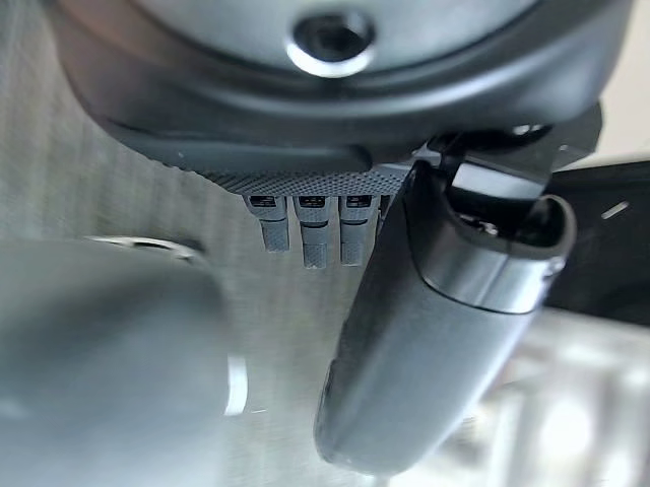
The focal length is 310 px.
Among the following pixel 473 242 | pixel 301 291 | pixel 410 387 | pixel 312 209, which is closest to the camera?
pixel 473 242

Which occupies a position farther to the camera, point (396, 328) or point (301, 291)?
point (301, 291)

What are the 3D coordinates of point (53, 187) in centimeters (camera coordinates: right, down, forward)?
(-49.0, -11.7, 52.3)

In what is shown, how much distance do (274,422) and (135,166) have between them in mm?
679

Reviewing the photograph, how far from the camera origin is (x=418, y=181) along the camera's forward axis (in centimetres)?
6.4

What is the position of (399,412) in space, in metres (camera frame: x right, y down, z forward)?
(0.016, 0.042, 0.081)

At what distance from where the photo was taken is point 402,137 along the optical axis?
0.186ft

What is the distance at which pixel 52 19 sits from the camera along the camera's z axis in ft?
0.144

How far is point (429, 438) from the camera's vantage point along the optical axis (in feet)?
0.278

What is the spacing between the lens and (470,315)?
63 millimetres

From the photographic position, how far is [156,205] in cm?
59.7

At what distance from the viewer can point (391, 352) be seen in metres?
0.072

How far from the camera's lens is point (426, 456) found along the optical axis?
91 millimetres

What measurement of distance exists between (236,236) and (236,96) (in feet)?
2.166

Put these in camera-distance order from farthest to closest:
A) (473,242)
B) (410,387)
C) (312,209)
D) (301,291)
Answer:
(301,291)
(312,209)
(410,387)
(473,242)

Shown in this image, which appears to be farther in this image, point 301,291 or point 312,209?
point 301,291

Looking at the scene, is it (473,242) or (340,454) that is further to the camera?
(340,454)

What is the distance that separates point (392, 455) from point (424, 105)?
94mm

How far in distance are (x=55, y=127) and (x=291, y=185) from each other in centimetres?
65.3

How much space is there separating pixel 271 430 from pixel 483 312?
2.926 feet

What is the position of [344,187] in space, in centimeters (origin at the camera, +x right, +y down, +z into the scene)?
(0.1, -2.0, 9.0)

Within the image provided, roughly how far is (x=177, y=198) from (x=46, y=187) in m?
0.199

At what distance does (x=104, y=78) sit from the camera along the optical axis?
0.050 meters
